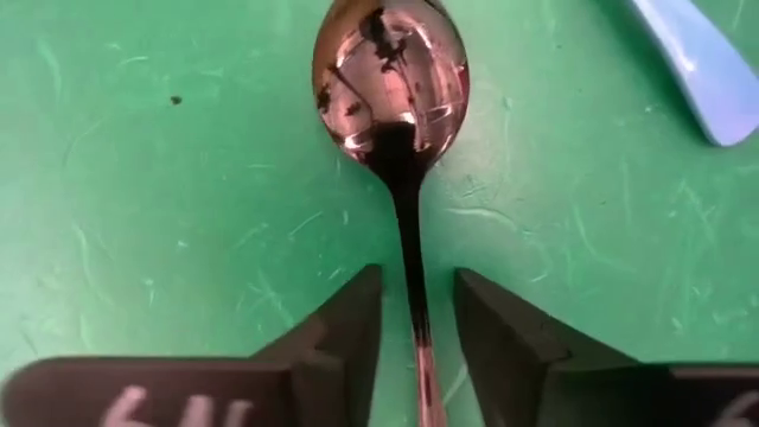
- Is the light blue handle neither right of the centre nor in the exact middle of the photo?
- No.
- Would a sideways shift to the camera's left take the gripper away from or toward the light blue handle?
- Away from.
